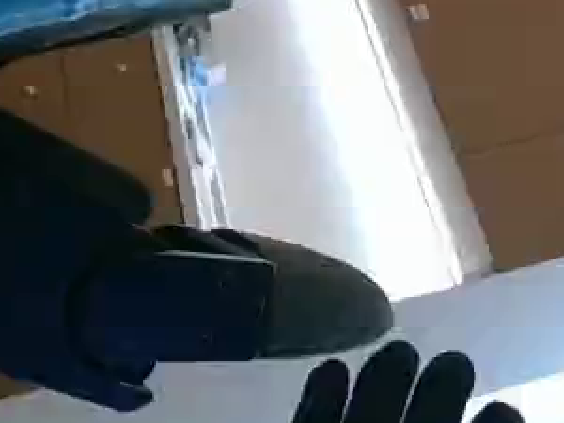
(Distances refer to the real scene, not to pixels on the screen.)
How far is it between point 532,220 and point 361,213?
528mm

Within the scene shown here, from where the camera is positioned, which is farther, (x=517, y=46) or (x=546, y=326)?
(x=517, y=46)

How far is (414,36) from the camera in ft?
6.481

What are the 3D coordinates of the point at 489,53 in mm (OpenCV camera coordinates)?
(550, -419, 1922)

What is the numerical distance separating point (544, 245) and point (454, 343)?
78.7cm

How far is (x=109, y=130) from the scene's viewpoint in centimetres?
191.5

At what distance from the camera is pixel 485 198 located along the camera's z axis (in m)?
1.766

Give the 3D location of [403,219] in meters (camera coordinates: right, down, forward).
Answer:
(0.341, 0.018, 2.084)

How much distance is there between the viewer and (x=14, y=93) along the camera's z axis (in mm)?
1983

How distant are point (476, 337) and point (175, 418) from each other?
416 millimetres

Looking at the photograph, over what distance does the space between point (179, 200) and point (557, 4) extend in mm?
1141

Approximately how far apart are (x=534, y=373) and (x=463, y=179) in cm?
88.6

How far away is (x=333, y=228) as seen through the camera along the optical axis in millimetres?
2110

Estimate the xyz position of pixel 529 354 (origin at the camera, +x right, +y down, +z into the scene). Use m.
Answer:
(0.325, 0.187, 0.986)

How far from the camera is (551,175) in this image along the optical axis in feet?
5.778

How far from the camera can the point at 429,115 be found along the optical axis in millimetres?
1936

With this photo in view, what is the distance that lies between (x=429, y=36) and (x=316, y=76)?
46.0 cm

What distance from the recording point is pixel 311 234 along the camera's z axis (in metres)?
2.117

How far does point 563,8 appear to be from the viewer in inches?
76.74
